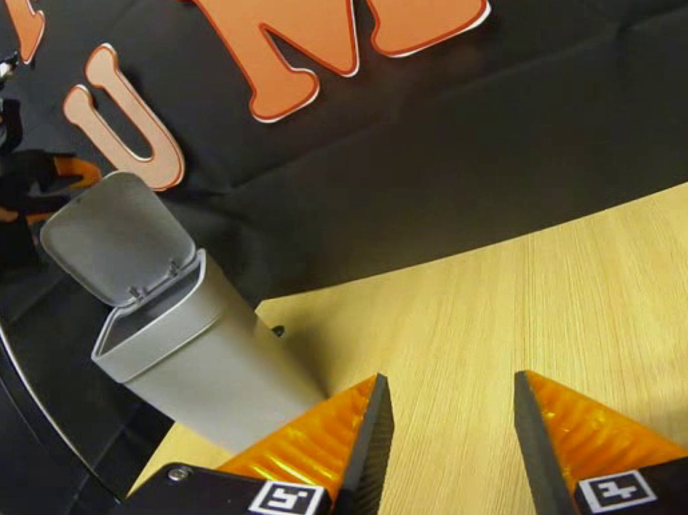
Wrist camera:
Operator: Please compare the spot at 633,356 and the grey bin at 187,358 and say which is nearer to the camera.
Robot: spot at 633,356
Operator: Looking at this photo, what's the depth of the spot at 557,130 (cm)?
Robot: 48
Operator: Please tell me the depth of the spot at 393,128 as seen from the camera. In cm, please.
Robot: 55
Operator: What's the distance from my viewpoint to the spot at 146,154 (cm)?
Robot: 70
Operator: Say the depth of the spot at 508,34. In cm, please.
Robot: 40
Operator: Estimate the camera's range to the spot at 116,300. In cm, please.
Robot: 67
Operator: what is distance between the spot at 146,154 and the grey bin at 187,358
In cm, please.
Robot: 42
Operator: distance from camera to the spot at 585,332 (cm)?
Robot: 44
